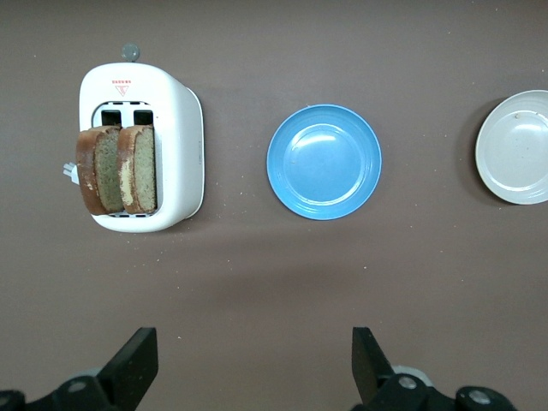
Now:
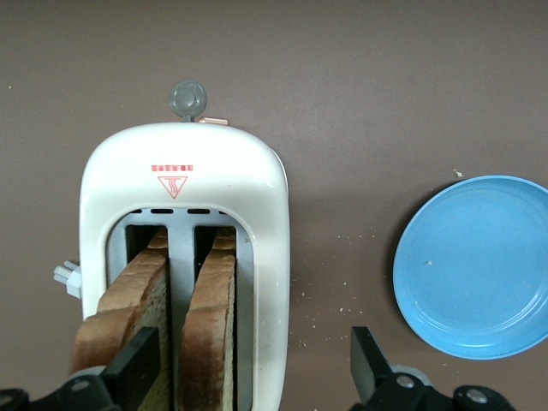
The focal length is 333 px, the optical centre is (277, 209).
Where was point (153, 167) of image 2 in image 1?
[113, 81]
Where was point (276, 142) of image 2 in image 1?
[196, 88]
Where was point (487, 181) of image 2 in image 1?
[322, 109]
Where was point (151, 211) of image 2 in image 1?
[112, 103]
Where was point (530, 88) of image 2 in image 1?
[349, 54]
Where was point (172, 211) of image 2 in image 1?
[122, 103]
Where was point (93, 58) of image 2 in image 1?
[85, 38]
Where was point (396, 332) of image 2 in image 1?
[277, 209]
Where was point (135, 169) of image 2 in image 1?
[105, 83]
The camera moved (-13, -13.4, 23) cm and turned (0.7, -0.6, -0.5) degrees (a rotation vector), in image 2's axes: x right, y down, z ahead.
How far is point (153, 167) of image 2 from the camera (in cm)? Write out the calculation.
Same point in image 1: (113, 81)
Lens distortion: small
Without the rotation = (113, 81) rotated by (-0.7, 0.6, 0.5) degrees = (119, 85)
Parallax in y = 85 - 167 = -82 px
Pixels from centre = 85 - 209 = -124 px
Depth = (focal length * move down - pixels from centre * move ahead) / parallax = (333 * (-13.4) - (-124) * 23) / (-82) = (-4462.2 - (-2852)) / (-82) = -1610.2 / (-82) = 19.6 cm
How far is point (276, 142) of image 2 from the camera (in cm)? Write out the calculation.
Same point in image 1: (196, 88)
Lens distortion: small
Without the rotation = (196, 88) rotated by (-0.7, 0.6, 0.5) degrees = (201, 92)
Parallax in x = 201 - 276 = -75 px
Pixels from centre = 201 - 277 = -76 px
Depth = (focal length * move right - pixels from centre * move ahead) / parallax = (333 * (-13) - (-76) * 23) / (-75) = (-4329 - (-1748)) / (-75) = -2581 / (-75) = 34.4 cm
